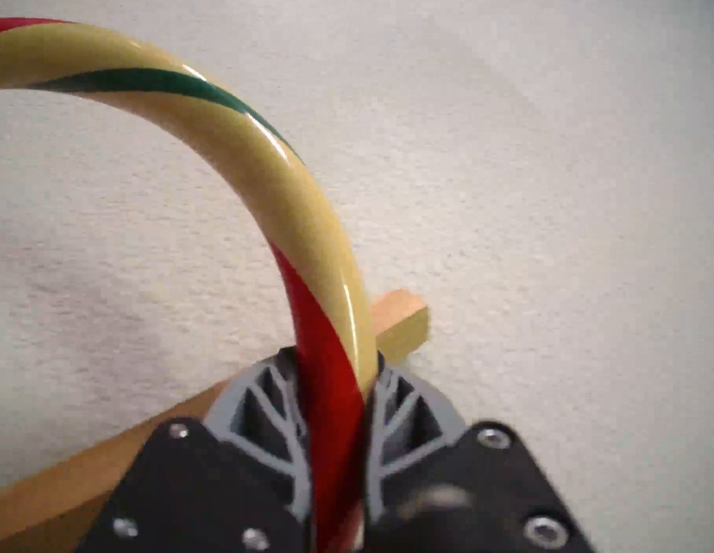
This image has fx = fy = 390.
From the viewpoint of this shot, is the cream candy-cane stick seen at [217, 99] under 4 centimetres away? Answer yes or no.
No
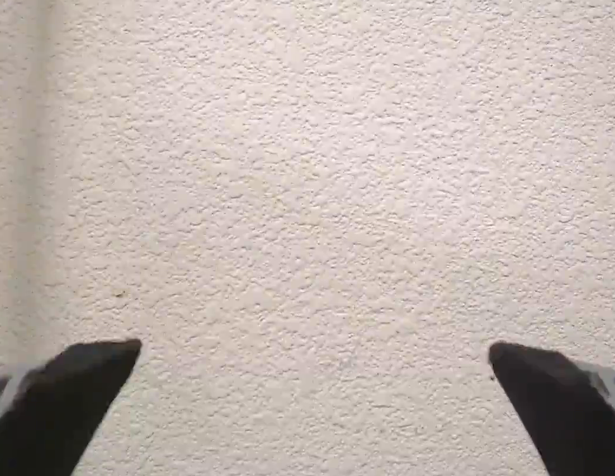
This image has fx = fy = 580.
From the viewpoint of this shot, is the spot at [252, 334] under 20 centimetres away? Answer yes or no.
No
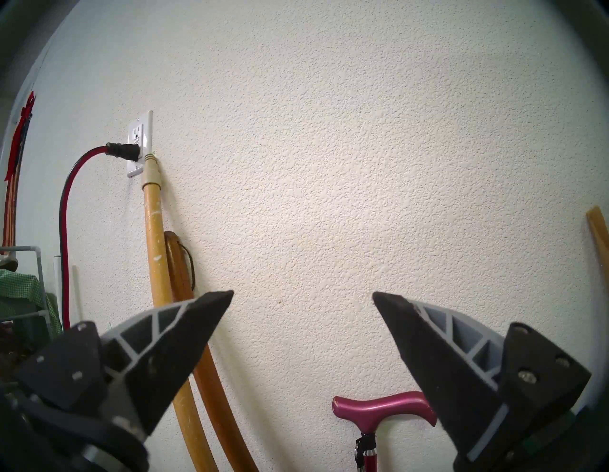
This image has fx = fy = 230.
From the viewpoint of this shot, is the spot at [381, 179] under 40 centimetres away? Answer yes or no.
Yes
